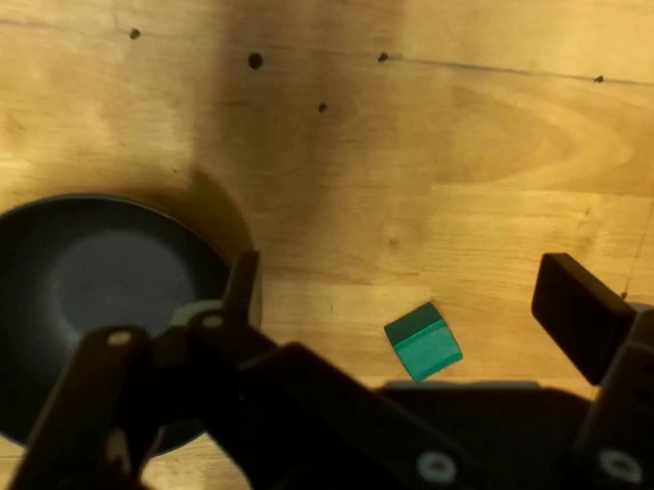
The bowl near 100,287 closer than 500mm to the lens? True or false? true
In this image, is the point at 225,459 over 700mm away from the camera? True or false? false
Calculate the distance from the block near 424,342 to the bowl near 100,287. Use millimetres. around 222mm
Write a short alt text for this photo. Robot gripper above a green block and black bowl on a wooden table
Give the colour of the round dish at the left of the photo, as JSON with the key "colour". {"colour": "black"}
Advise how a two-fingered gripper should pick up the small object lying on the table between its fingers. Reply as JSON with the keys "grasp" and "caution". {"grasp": "Turn the gripper to line up with two opposite sides, then close the fingers on them", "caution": "Keep the gripper clear of the nearby dish while moving"}
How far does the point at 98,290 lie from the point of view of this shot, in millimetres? around 326mm
